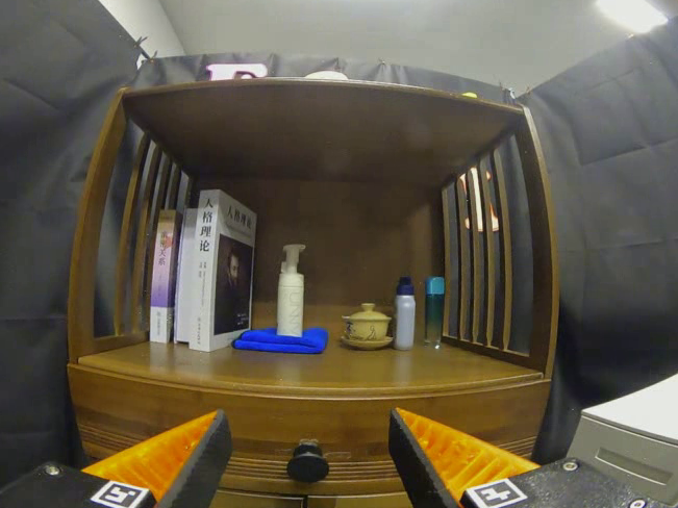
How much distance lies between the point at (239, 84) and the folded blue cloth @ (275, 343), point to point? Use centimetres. 40.2
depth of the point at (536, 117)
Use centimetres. 124.6
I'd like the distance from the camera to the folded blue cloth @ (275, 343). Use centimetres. 47.1
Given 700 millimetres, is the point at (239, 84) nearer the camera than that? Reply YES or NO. YES
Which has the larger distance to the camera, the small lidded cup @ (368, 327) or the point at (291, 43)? point at (291, 43)
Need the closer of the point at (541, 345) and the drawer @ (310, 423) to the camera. drawer @ (310, 423)
